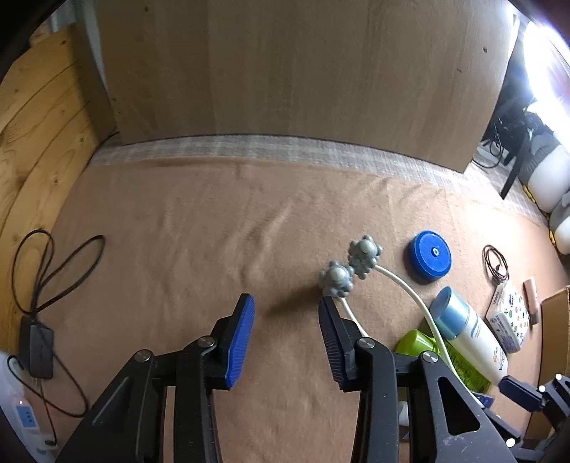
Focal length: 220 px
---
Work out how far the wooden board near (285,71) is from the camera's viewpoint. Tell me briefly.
17.2 centimetres, roughly.
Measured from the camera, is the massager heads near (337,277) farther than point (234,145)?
No.
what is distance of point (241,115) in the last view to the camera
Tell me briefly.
Maybe 21.4 centimetres.
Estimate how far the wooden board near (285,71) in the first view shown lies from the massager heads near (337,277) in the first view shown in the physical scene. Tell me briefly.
Around 20.3 centimetres.
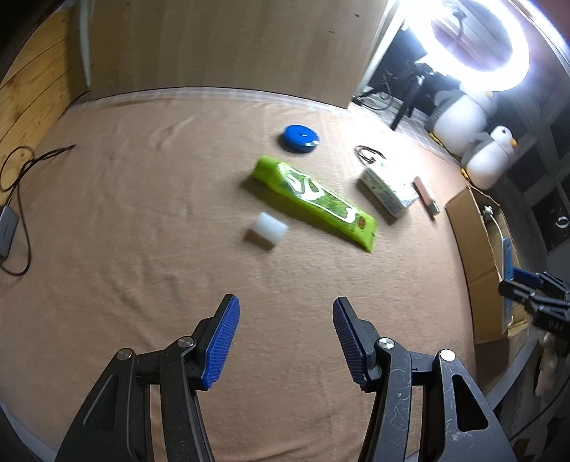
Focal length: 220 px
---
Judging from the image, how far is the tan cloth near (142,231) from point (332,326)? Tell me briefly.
Best guess: 19.5 centimetres.
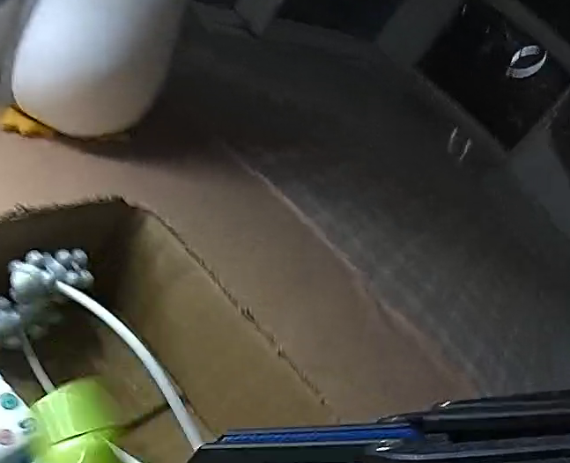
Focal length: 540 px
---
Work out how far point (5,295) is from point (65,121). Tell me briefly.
Somewhere around 18.2 centimetres.
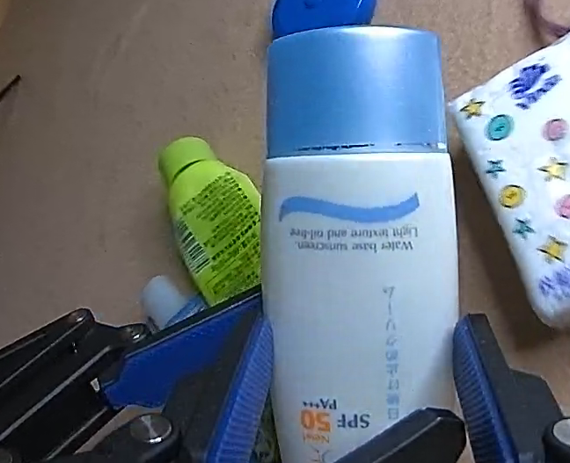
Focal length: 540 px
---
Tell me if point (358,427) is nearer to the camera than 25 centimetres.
Yes.
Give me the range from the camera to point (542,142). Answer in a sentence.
It's about 13.4 centimetres away.
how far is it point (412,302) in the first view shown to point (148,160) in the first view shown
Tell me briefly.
~33.0 centimetres
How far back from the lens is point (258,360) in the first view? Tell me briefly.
Looks like 14.0 centimetres.
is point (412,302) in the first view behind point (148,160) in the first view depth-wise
No.
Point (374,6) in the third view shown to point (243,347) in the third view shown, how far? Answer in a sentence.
I get 128.4 centimetres.
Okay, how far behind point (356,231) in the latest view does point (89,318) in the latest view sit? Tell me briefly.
By about 4.4 centimetres.
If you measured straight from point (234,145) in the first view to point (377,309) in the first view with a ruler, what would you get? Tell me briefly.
Somewhere around 22.9 centimetres.
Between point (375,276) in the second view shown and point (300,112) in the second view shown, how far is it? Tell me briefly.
Estimated: 28.1 centimetres.
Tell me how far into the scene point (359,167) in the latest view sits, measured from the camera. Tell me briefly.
10.5 centimetres from the camera.
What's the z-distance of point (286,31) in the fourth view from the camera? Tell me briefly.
Around 22.7 centimetres.
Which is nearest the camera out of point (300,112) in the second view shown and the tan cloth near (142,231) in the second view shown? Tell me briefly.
The tan cloth near (142,231) in the second view shown.
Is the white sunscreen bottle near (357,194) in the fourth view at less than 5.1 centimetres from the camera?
No.
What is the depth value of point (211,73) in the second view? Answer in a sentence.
I'd say 28.4 centimetres.
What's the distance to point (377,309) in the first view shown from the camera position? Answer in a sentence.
Its depth is about 16.0 centimetres.
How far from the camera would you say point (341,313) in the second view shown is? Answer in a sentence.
Point (341,313) in the second view shown sits about 10.0 centimetres away.
